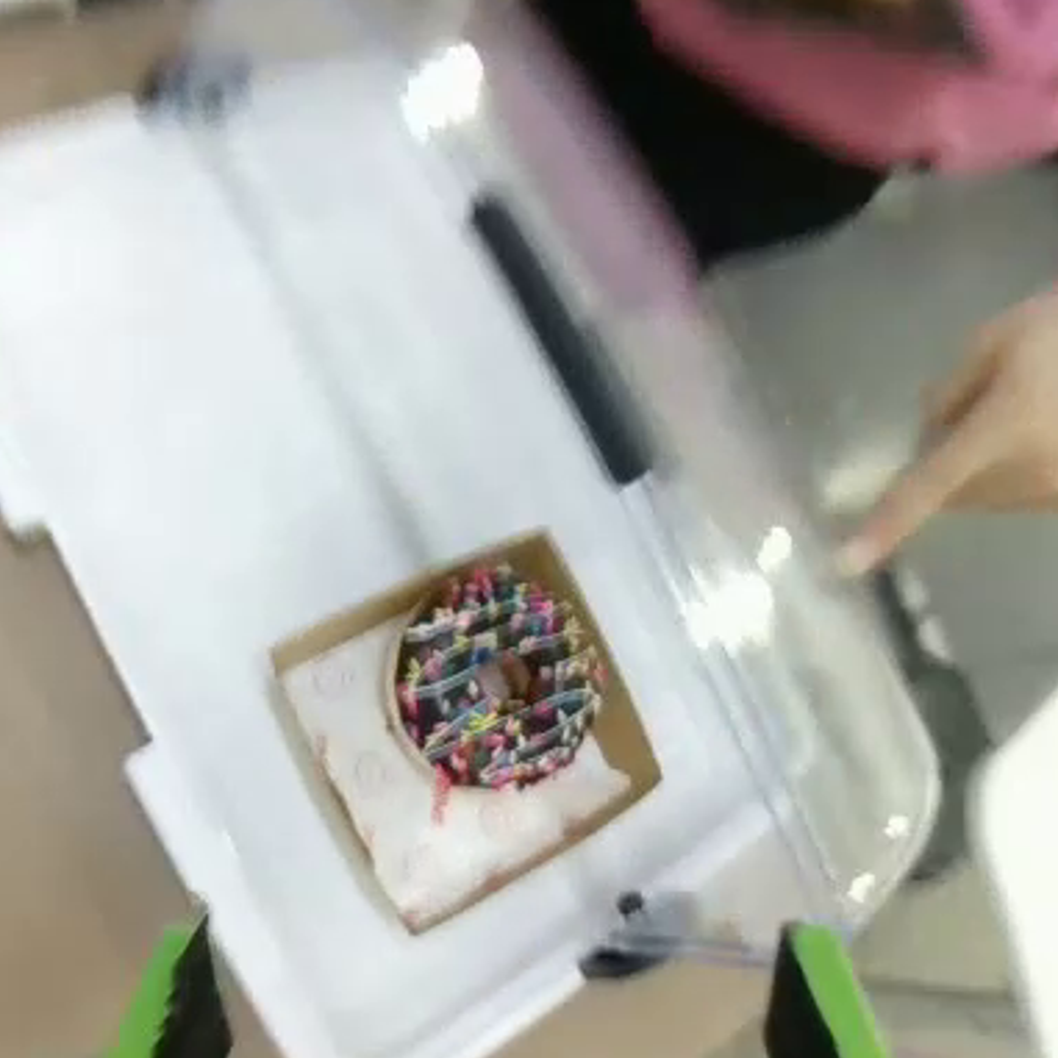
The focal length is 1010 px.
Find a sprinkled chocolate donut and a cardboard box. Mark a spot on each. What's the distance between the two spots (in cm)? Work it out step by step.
Sprinkled chocolate donut: pixel (495, 662), depth ≈ 42.5 cm
Cardboard box: pixel (620, 731), depth ≈ 45.3 cm
Gap in the image plane ≈ 6.5 cm
Depth gap = 45.3 − 42.5 = 2.8 cm
Total distance = √(gap in the image plane² + depth gap²) = √(6.5² + 2.8²) = 7.1 cm
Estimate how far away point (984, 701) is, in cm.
195.9
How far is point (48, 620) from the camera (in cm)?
38.5
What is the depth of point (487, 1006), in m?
0.418
